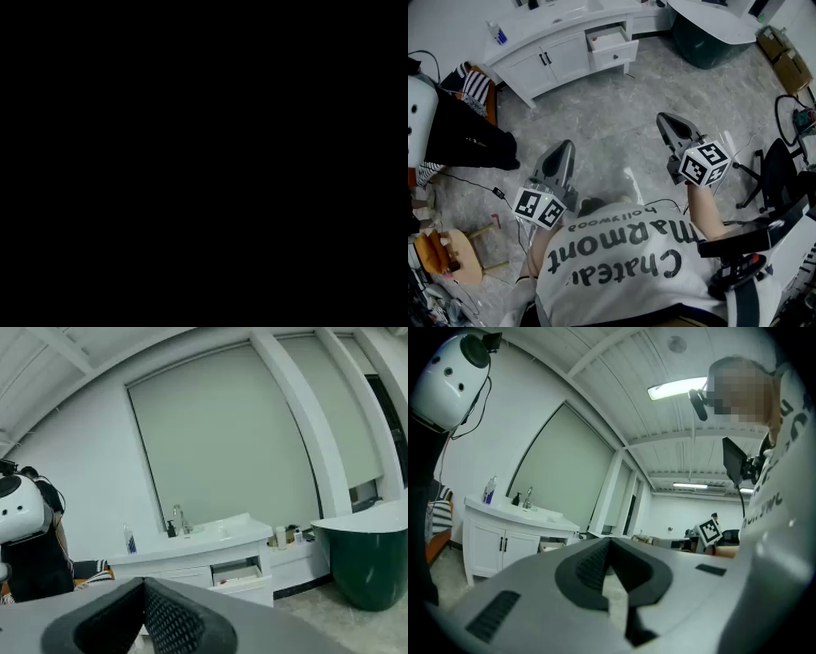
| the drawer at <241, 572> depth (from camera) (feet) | 3.0 |
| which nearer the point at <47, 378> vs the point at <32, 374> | point at <32, 374> |
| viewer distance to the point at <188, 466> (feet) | 5.3 |
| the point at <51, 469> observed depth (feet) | 4.7 |
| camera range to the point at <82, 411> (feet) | 4.9 |
